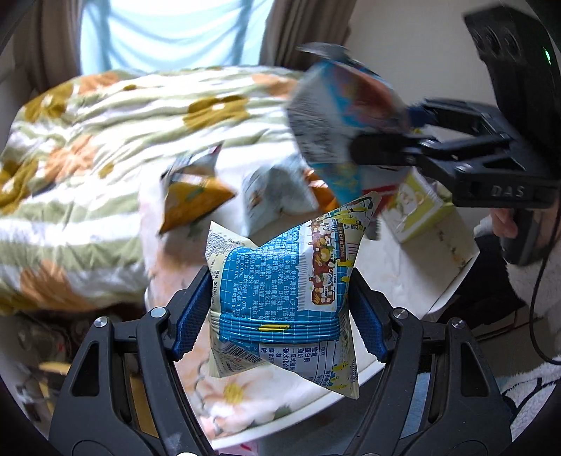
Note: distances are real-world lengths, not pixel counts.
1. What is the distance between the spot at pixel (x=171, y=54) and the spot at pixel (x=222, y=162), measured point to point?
Around 127.1 cm
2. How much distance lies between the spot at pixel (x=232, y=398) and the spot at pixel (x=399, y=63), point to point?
Around 147.1 cm
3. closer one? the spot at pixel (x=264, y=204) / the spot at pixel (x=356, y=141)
The spot at pixel (x=356, y=141)
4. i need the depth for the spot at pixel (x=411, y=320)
Around 6.5 cm
